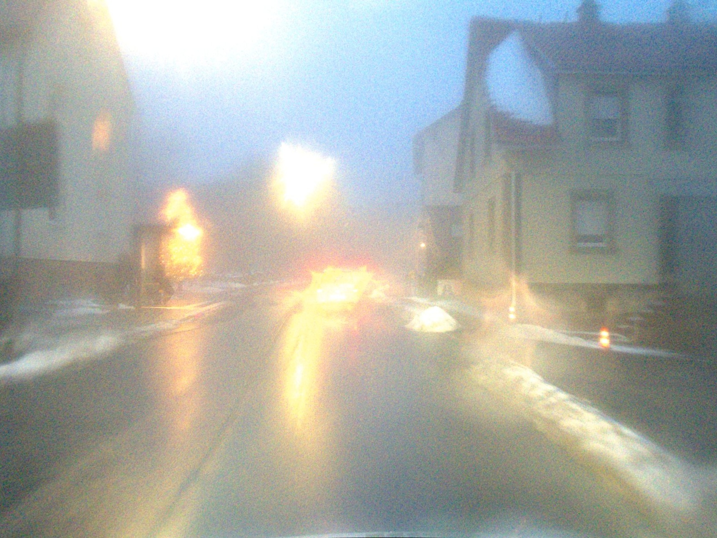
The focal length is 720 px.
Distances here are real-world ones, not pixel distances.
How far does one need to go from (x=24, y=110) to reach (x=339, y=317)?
11.3 meters

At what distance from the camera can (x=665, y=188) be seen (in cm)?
1872

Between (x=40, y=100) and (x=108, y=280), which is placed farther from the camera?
(x=108, y=280)

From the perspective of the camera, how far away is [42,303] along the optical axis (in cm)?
2229

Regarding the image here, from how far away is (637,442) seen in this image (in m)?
5.73

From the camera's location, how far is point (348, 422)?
7196 mm

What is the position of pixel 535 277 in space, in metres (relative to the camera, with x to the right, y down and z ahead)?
(4.78, 0.21, 19.34)

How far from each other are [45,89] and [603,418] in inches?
806

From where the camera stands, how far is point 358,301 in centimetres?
2491

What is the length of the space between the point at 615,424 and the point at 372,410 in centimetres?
255

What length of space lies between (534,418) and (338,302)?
699 inches

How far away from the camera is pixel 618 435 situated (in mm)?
6014

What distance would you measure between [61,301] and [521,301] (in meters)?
14.8

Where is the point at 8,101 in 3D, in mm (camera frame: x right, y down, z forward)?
(-9763, -4452, 20578)

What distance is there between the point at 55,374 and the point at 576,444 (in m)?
7.50

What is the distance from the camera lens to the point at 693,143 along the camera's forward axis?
19263mm

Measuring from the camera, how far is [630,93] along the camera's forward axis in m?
19.3

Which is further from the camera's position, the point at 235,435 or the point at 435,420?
the point at 435,420

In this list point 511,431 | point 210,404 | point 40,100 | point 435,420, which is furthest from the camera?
point 40,100

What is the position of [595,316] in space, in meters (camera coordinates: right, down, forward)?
(6.35, 1.20, 19.20)

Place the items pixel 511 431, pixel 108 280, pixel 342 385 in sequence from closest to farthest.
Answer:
pixel 511 431
pixel 342 385
pixel 108 280

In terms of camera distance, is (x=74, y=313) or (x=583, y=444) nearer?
(x=583, y=444)

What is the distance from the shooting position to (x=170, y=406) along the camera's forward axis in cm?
793
